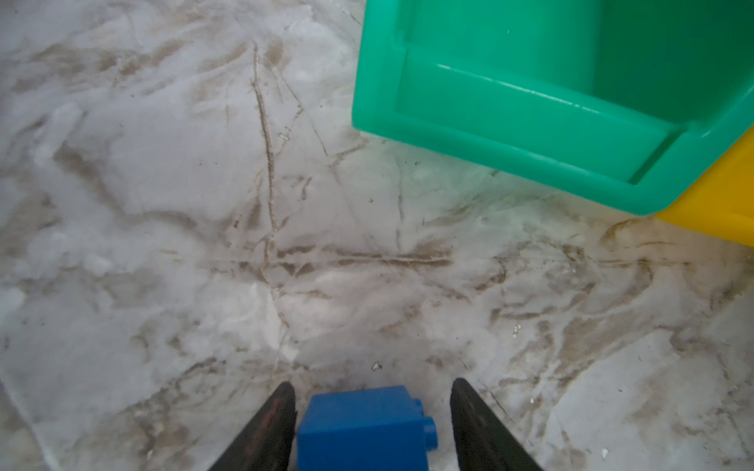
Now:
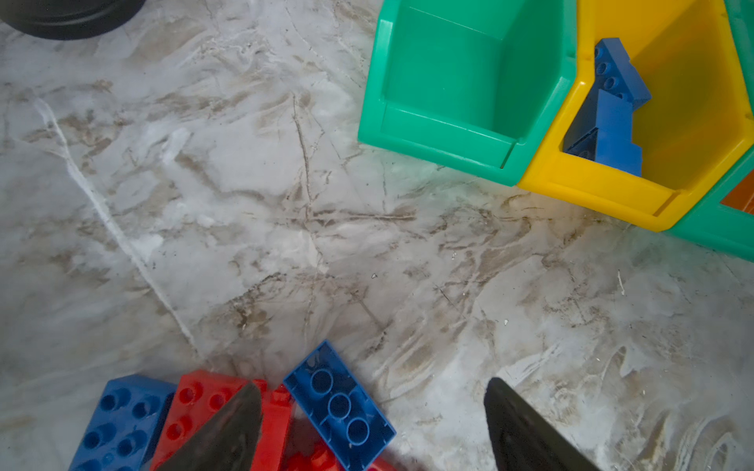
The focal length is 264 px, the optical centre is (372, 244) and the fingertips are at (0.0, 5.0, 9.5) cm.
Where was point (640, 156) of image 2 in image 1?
out of view
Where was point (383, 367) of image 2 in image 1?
out of view
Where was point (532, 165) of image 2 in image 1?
[707, 178]
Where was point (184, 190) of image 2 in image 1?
[65, 211]
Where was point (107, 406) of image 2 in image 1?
out of view
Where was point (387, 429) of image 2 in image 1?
out of view
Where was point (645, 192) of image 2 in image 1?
out of view
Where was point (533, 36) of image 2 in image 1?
out of view
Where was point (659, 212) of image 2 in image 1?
out of view
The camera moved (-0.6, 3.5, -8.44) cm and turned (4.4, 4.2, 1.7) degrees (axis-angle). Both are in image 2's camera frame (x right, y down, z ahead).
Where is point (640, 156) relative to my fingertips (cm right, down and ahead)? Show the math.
Match in image 1: out of view, so can't triangulate
Estimated depth: about 20.4 cm
Right of the camera: about 20.7 cm
Down from the camera: about -6.5 cm
From the fingertips = (right, down, depth) - fingertips = (20.7, -6.5, 20.4) - (0.0, 5.0, 9.5) = (20.7, -11.5, 10.9) cm
Between the fingers? no
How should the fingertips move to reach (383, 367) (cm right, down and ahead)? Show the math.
Match in image 1: out of view, so can't triangulate
Estimated depth: about 17.7 cm
Right of the camera: about 0.7 cm
Down from the camera: about 7.7 cm
From the fingertips = (right, down, depth) - fingertips = (0.7, 7.7, 17.7) - (0.0, 5.0, 9.5) = (0.7, 2.7, 8.2) cm
Between the fingers? no
